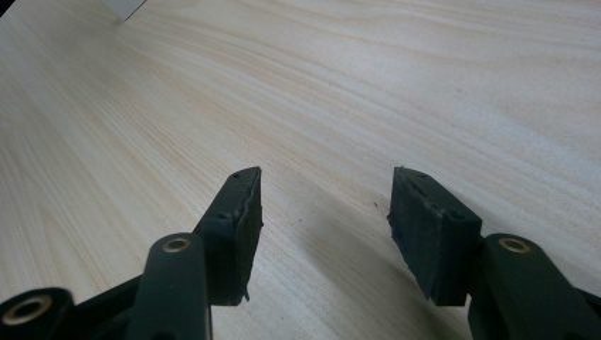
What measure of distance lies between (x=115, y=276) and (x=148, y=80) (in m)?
0.125

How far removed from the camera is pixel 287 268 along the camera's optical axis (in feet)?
0.402

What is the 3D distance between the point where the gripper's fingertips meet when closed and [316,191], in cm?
1.8

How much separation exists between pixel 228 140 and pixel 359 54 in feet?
0.253

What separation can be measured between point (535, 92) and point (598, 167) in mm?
32

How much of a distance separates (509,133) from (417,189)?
5.8 cm

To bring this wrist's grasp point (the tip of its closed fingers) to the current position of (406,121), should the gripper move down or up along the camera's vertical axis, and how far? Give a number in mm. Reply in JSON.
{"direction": "up", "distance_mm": 27}

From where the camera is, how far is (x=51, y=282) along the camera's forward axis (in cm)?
16.9

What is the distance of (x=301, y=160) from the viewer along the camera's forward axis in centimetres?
13.8

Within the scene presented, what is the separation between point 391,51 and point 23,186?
10.06 inches

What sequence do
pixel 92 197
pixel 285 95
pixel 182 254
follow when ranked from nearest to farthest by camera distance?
pixel 182 254, pixel 285 95, pixel 92 197

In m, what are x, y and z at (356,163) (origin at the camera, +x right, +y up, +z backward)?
(0.023, 0.003, -0.128)

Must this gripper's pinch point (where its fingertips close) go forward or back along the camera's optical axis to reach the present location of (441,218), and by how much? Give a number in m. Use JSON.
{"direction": "back", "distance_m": 0.045}

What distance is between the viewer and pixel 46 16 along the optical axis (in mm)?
312

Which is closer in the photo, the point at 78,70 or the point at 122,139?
the point at 122,139

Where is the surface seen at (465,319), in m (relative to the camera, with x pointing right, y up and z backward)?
(0.051, -0.046, -0.094)

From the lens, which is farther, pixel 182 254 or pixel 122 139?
pixel 122 139

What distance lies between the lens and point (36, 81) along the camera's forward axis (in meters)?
0.267

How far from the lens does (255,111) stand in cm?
15.9

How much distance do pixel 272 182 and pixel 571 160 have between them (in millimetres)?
109

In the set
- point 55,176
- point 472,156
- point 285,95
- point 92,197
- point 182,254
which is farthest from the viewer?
point 55,176

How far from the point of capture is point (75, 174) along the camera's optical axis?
0.197 m

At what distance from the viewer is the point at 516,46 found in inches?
4.72

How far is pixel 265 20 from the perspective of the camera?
0.594ft

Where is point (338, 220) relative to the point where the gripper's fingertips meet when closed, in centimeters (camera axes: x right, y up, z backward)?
(0.6, -1.3, -1.0)

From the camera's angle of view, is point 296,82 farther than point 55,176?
No

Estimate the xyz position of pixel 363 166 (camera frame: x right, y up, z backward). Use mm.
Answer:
(26, 1, -126)
